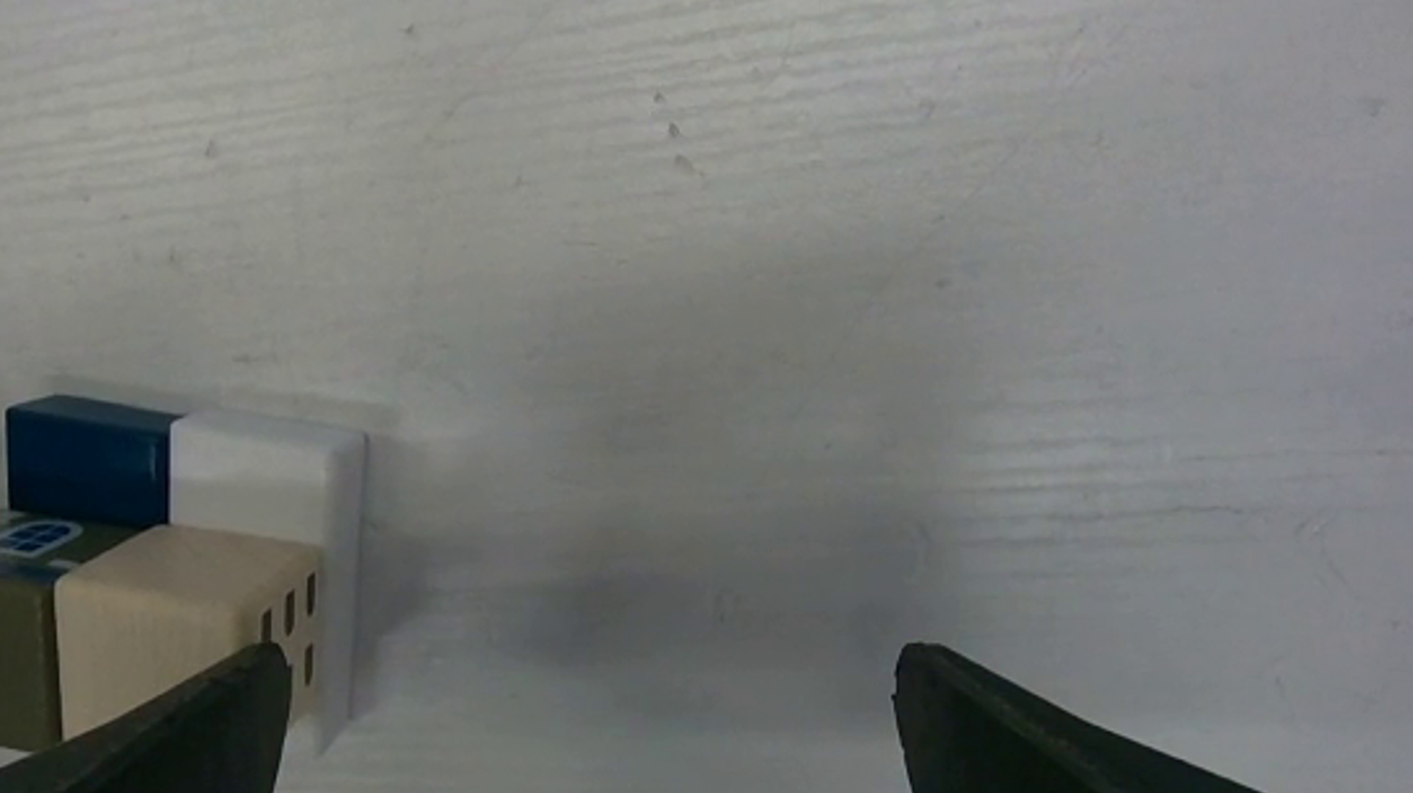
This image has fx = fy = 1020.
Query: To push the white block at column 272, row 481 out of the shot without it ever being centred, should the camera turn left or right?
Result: right
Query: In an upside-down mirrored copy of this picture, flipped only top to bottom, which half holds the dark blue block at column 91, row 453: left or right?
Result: left
